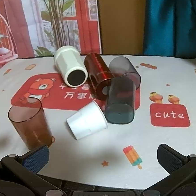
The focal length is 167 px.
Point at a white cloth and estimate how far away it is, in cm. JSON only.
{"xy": [189, 84], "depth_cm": 45.2}
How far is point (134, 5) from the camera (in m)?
0.562
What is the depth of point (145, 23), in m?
0.543
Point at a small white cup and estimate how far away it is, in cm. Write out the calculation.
Position in the image: (87, 121)
Edges: (70, 129), (102, 112)
Apparent size = sqrt((102 - 70)^2 + (129 - 112)^2) = 36 px
True size: about 6.8 cm
Depth = focal length * true size / apparent size = 167 * 6.8 / 36 = 31.5 cm
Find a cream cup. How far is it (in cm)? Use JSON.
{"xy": [70, 67], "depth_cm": 43.6}
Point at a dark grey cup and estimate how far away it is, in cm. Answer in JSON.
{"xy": [120, 102], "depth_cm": 32.2}
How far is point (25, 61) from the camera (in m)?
0.675
